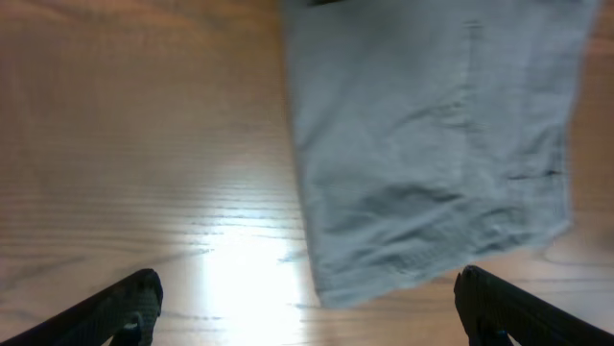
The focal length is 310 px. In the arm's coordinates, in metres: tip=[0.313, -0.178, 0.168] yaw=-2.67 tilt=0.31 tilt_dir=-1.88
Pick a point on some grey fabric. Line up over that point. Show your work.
Grey fabric: pixel (434, 81)
Spot straight below the gripper: (262, 164)
Error right in the picture ≈ 0.153 m
Error up in the picture ≈ 0.070 m
Picture right, in the arm's axes = (cos(yaw), sin(yaw)) = (cos(-2.67), sin(-2.67)) = (-0.891, -0.454)
Picture up, in the arm's axes = (-sin(yaw), cos(yaw)) = (0.454, -0.891)
Move = error right × picture right + error up × picture up = 0.153 × (-0.891, -0.454) + 0.070 × (0.454, -0.891) = (-0.105, -0.132) m
Goal = tip + move = (0.313, -0.178) + (-0.105, -0.132) = (0.208, -0.310) m
Length of the move = √((-0.105)² + (-0.132)²) = 0.169 m
Lined up to begin with (within 0.02 m)? 0.169 ≥ 0.02, so no
